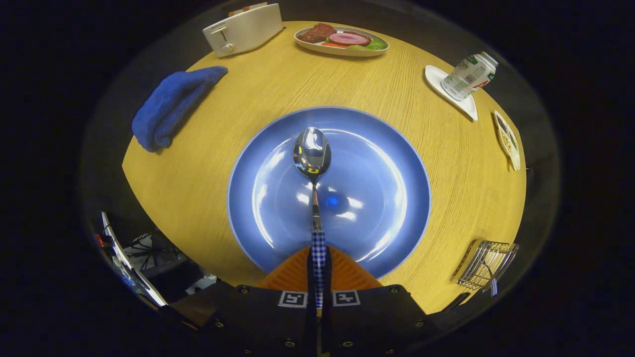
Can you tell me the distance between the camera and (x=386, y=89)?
0.633 feet

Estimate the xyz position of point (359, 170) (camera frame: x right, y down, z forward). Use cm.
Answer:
(4.0, -1.8, 16.8)

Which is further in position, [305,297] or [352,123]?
[352,123]

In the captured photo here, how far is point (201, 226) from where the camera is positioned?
166mm

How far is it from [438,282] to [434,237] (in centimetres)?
10.0

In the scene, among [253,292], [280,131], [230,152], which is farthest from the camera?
[230,152]

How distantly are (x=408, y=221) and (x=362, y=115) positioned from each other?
13.9cm

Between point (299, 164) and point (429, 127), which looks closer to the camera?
point (299, 164)

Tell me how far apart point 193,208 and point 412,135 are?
0.317 m

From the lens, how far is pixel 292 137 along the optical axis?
0.164 m

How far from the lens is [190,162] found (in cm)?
18.0

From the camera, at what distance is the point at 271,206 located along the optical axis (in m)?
0.161

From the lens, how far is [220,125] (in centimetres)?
18.6

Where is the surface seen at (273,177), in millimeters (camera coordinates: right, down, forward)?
(-50, -9, 163)

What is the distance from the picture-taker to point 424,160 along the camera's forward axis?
0.176 m

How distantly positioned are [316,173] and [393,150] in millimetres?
89

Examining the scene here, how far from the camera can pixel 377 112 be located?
18.6 cm
